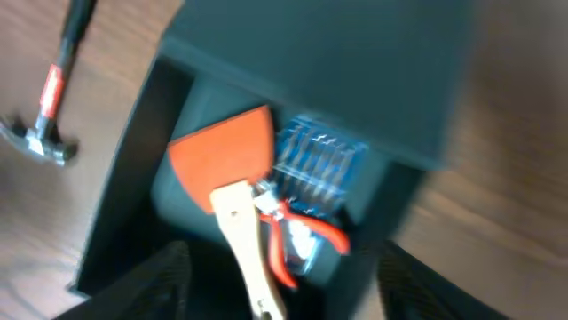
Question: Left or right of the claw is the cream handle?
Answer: Left.

